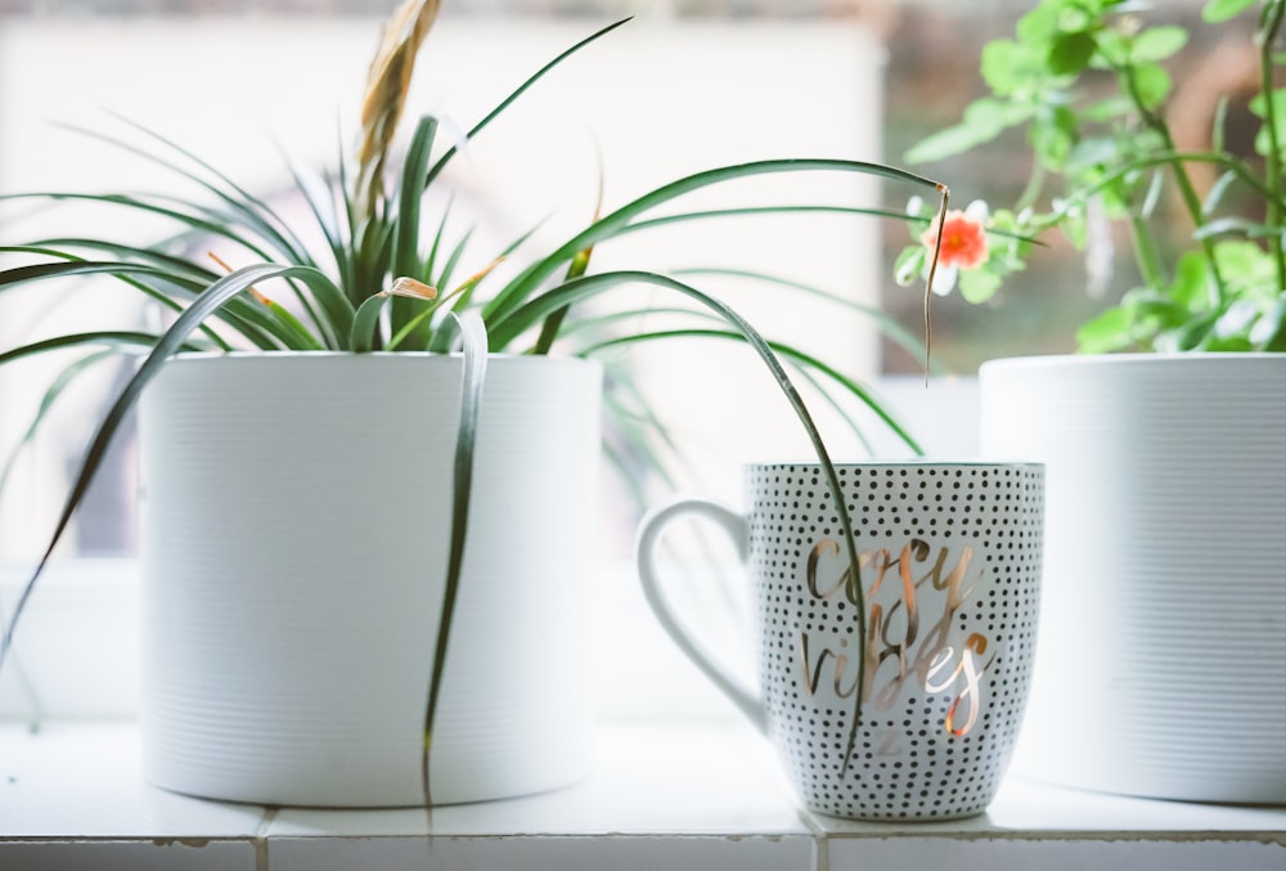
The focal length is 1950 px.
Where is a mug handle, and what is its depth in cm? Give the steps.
Location: (668, 611)
Edge pixels: (670, 503), (760, 730)
Size in the image = √((760 − 670)² + (730 − 503)²) = 244 px
Actual size ≈ 7.5 cm
Depth = focal length × actual size ÷ size in the image = 1950 × 7.5 ÷ 244 = 59.9 cm
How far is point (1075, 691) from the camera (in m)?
0.607
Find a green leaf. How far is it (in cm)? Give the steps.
Location: (459, 515)
Edge pixels: (425, 804), (475, 314)
Size in the image = √((475 − 425)² + (804 − 314)²) = 493 px
Actual size ≈ 12.5 cm
Depth = focal length × actual size ÷ size in the image = 1950 × 12.5 ÷ 493 = 49.4 cm
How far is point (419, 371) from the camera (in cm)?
57.7
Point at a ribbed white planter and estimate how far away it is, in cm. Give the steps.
Location: (364, 578)
Edge pixels: (144, 667), (592, 481)
Size in the image = √((592 − 144)² + (667 − 481)²) = 485 px
Actual size ≈ 14.5 cm
Depth = focal length × actual size ÷ size in the image = 1950 × 14.5 ÷ 485 = 58.3 cm
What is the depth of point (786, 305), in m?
0.822
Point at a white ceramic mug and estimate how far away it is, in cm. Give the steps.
Location: (911, 627)
Edge pixels: (814, 465), (961, 816)
Size in the image = √((961 − 814)² + (816 − 465)²) = 381 px
Actual size ≈ 11.0 cm
Depth = focal length × actual size ÷ size in the image = 1950 × 11.0 ÷ 381 = 56.3 cm
